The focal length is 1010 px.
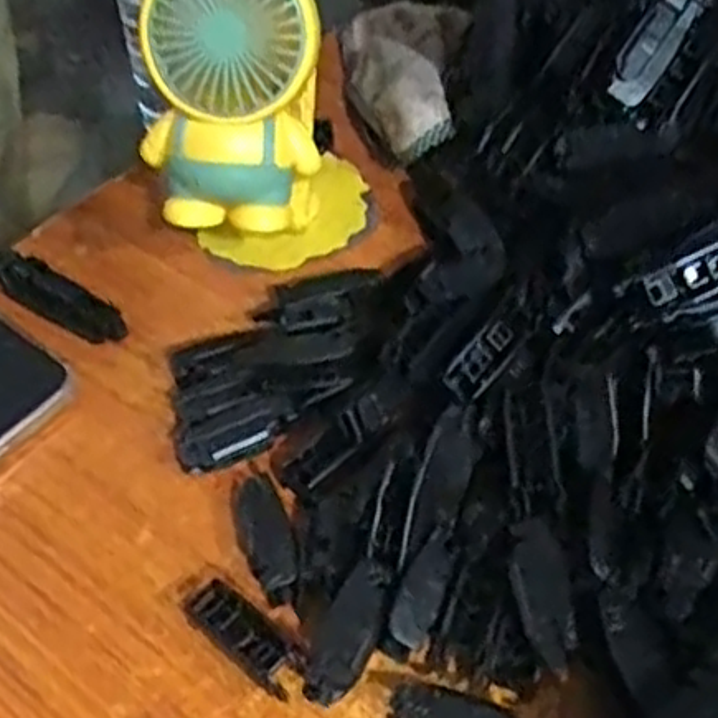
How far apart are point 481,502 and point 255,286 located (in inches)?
6.94

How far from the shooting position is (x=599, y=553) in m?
0.324

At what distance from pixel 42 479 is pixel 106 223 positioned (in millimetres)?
158

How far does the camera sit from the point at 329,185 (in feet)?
1.680

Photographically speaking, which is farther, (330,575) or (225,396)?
(225,396)

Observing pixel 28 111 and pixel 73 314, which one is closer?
pixel 73 314

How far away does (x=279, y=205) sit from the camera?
0.416 metres

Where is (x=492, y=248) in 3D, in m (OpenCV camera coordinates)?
(0.056, -0.047, 0.427)

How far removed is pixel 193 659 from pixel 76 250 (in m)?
0.226

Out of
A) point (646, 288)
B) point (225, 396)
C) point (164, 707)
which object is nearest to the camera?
point (164, 707)

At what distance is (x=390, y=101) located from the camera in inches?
19.30

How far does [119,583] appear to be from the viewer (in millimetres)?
359

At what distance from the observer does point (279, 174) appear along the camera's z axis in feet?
1.315

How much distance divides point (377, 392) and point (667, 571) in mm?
125

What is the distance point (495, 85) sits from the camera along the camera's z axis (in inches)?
17.42

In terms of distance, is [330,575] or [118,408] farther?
[118,408]

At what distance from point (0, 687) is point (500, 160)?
288 millimetres

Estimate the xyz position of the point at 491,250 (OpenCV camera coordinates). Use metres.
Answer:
(0.055, -0.046, 0.426)

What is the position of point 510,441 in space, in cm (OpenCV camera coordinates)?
(5.4, 2.9, 35.8)

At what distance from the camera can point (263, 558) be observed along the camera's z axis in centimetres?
34.8

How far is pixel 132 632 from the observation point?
347 mm

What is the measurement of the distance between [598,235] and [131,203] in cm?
23.8

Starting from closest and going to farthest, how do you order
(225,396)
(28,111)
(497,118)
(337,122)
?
(225,396)
(497,118)
(337,122)
(28,111)
